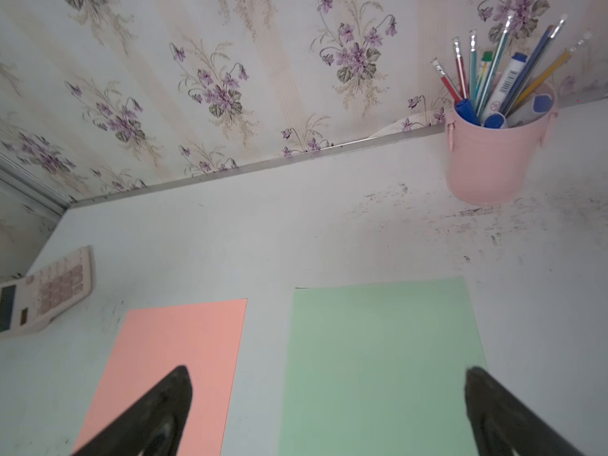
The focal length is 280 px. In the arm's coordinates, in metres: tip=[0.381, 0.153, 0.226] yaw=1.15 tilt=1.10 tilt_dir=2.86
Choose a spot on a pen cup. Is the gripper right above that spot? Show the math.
Pen cup: pixel (488, 163)
Where the gripper would land: (385, 416)
Offset right in the image ≈ 0.149 m
Offset up in the image ≈ 0.221 m
Image right, in the arm's axes = (cos(yaw), sin(yaw)) = (cos(1.15), sin(1.15)) = (0.408, 0.913)
Image up, in the arm's axes = (-sin(yaw), cos(yaw)) = (-0.913, 0.408)
Move = offset right × image right + offset up × image up = 0.149 × (0.408, 0.913) + 0.221 × (-0.913, 0.408) = (-0.141, 0.226) m
Goal = tip + move = (0.381, 0.153) + (-0.141, 0.226) = (0.240, 0.379) m
Distance to move = √((-0.141)² + 0.226²) = 0.266 m
Lined up (within 0.02 m)? 0.266 ≥ 0.02, so no
